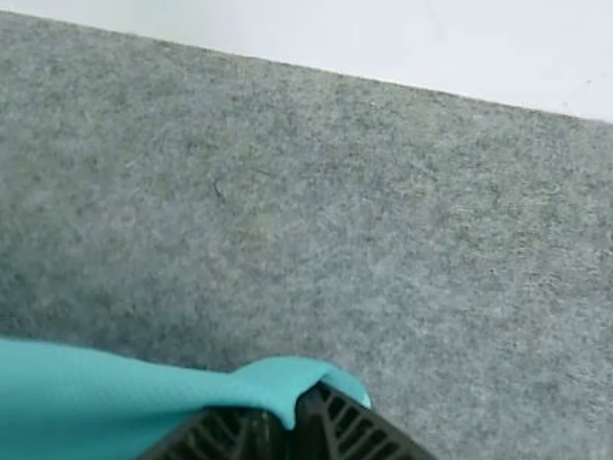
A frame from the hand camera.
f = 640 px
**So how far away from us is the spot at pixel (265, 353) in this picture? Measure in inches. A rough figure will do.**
10 in

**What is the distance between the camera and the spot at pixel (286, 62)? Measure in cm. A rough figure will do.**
36 cm

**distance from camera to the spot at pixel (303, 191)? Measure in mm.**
310 mm

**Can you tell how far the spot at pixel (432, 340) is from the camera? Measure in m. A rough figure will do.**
0.27 m

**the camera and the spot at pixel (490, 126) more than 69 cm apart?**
no

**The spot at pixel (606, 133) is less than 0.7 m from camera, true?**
yes

